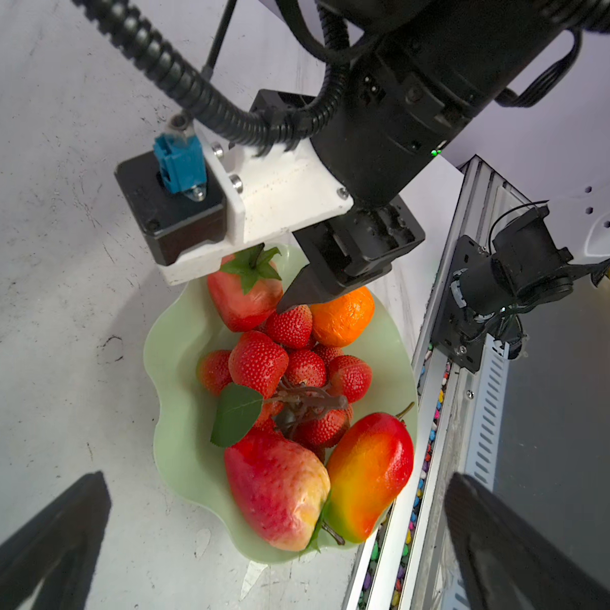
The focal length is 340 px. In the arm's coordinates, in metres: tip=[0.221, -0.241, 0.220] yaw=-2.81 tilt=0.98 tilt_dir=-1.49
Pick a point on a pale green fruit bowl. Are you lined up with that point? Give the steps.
Pale green fruit bowl: at (188, 331)
Spot straight below the gripper: (198, 494)
Gap right in the picture: about -0.015 m
Gap up in the picture: about 0.106 m
Picture right, in the arm's axes = (cos(yaw), sin(yaw)) = (cos(-2.81), sin(-2.81)) = (-0.946, -0.326)
Picture up, in the arm's axes = (-sin(yaw), cos(yaw)) = (0.326, -0.946)
Move = gap right * picture right + gap up * picture up = -0.015 * (-0.946, -0.326) + 0.106 * (0.326, -0.946) = (0.049, -0.095) m
Target = tip + move = (0.221, -0.241) + (0.049, -0.095) = (0.270, -0.336) m
Distance to move = sqrt(0.049^2 + (-0.095)^2) = 0.107 m
Lined up (within 0.02 m)? 0.107 >= 0.02, so no
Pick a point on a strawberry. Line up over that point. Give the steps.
Strawberry: at (260, 359)
Spot straight below the gripper: (198, 494)
Gap right in the picture: about 0.028 m
Gap up in the picture: about 0.074 m
Picture right, in the arm's axes = (cos(yaw), sin(yaw)) = (cos(-2.81), sin(-2.81)) = (-0.946, -0.326)
Picture up, in the arm's axes = (-sin(yaw), cos(yaw)) = (0.326, -0.946)
Move = gap right * picture right + gap up * picture up = 0.028 * (-0.946, -0.326) + 0.074 * (0.326, -0.946) = (-0.002, -0.079) m
Target = tip + move = (0.221, -0.241) + (-0.002, -0.079) = (0.219, -0.320) m
Distance to move = sqrt((-0.002)^2 + (-0.079)^2) = 0.079 m
Lined up before moving (within 0.02 m)? 0.079 >= 0.02, so no
